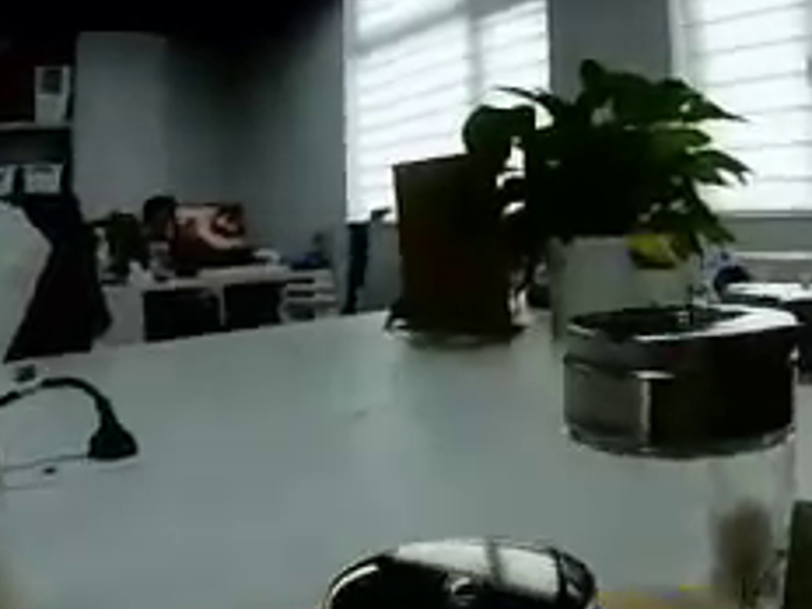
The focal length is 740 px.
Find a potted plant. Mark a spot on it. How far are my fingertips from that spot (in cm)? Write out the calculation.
Where the fingertips would meet: at (464, 587), depth ≈ 12.4 cm
Potted plant: at (607, 208), depth ≈ 91.7 cm
Ahead = object depth - fingertip depth = 91.7 - 12.4 = 79.3 cm
Right of the fingertips ≈ 16.4 cm
Down from the fingertips ≈ -17.0 cm
Total distance = sqrt(ahead^2 + right^2 + down^2) = sqrt(79.3^2 + 16.4^2 + (-17.0)^2) = 82.7 cm
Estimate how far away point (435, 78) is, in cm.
374.5
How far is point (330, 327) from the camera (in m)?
1.182
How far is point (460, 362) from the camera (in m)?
0.816
